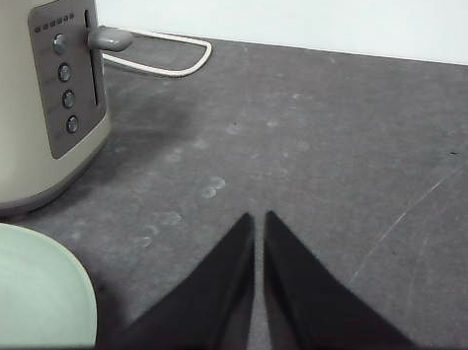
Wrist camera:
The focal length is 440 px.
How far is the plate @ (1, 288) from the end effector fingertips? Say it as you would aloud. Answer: twenty-three centimetres
